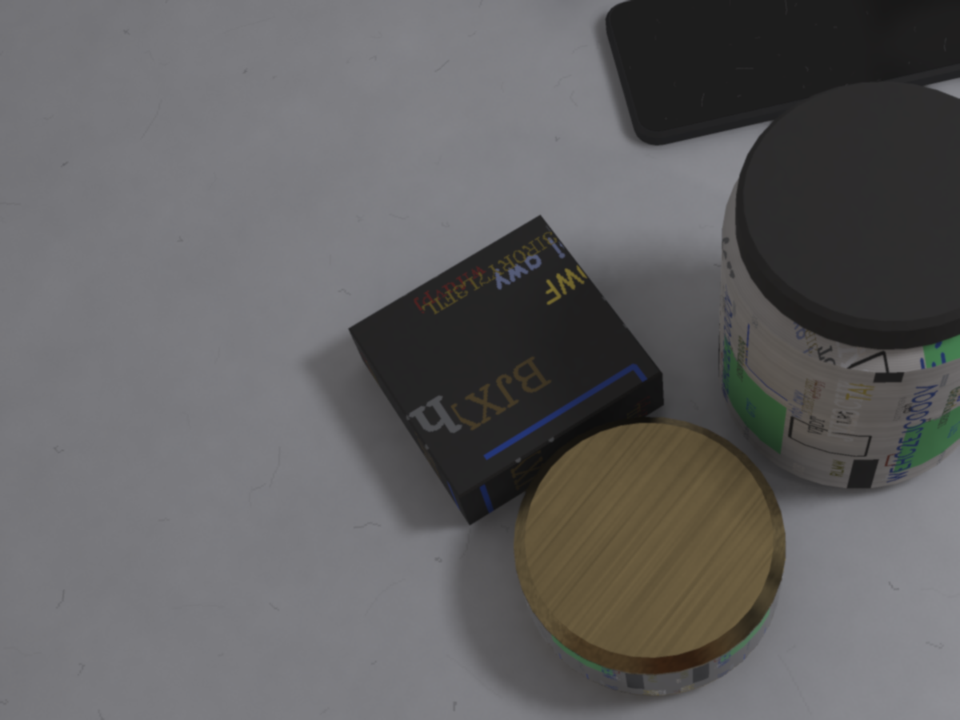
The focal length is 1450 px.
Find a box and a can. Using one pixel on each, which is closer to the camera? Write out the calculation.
Box: at (506, 365), depth: about 49.4 cm
Can: at (650, 555), depth: about 44.9 cm
Comparison: 44.9 < 49.4
Answer: can
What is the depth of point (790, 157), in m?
0.414
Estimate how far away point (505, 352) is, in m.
0.496
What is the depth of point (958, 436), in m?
0.468
